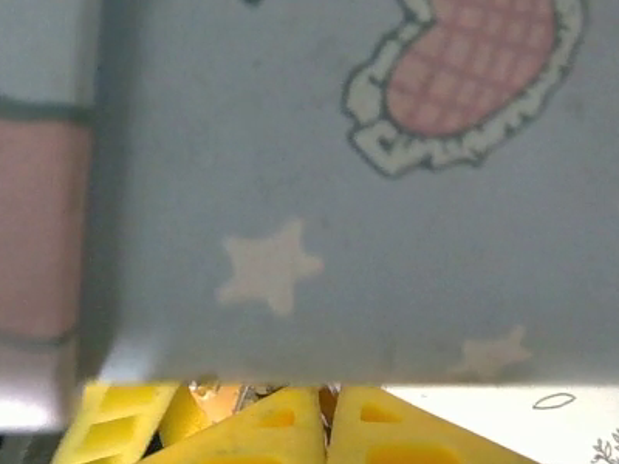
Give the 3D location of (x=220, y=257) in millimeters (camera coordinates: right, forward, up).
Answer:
(-7, 48, -2)

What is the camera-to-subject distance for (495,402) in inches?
5.59

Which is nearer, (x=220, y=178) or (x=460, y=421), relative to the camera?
(x=220, y=178)

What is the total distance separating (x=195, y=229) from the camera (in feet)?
0.155

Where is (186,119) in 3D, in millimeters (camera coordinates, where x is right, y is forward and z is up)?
(-9, 45, 8)

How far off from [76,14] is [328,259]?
26 millimetres

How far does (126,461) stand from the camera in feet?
0.388

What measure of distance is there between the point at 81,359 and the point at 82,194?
0.014m

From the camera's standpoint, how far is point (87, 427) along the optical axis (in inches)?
4.14

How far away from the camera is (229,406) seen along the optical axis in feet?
0.393

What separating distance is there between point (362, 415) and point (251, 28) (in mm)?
57

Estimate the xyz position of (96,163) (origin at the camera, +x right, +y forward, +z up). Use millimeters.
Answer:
(-16, 45, 5)

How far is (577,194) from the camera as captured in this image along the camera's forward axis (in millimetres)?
47

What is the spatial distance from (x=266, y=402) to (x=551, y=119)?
5.7 centimetres

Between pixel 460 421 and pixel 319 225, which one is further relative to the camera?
pixel 460 421

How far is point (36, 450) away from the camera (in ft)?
0.331

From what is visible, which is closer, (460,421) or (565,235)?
(565,235)

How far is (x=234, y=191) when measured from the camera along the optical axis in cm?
4.7

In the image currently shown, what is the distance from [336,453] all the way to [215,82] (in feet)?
0.155

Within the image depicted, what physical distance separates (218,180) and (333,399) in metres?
0.049

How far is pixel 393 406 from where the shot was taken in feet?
0.272
